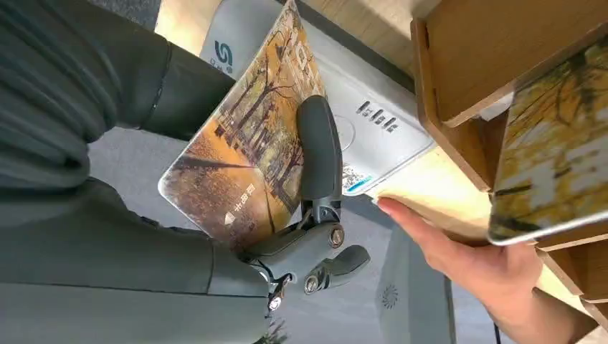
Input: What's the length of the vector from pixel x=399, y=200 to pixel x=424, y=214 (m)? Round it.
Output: roughly 0.03 metres
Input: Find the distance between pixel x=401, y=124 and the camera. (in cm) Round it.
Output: roughly 15 centimetres
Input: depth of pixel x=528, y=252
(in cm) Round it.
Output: roughly 26 centimetres
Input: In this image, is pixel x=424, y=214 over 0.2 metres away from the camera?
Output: yes
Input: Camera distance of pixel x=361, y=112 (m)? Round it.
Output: roughly 0.15 metres
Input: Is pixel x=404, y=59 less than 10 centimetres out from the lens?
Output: no
